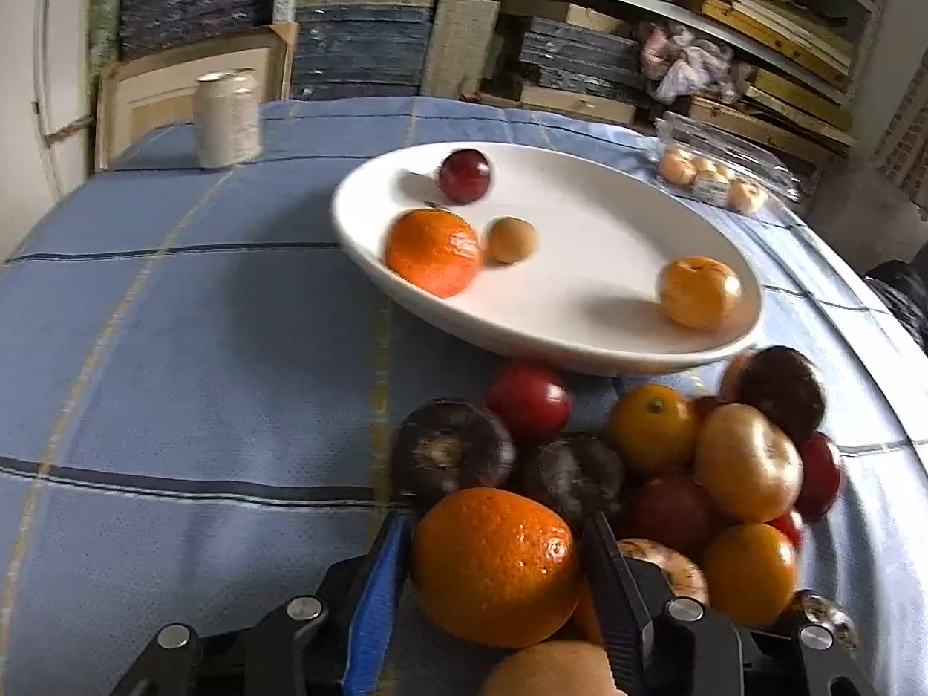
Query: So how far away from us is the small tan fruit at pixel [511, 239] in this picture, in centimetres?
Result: 23.3 centimetres
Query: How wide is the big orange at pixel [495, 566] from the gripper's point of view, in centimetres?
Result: 4.5 centimetres
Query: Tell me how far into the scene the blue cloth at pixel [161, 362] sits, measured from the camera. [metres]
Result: 0.172 metres
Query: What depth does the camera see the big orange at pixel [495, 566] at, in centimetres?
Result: 10.3 centimetres
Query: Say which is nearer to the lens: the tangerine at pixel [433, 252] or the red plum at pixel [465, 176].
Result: the tangerine
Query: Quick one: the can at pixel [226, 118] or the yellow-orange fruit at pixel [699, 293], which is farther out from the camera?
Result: the can
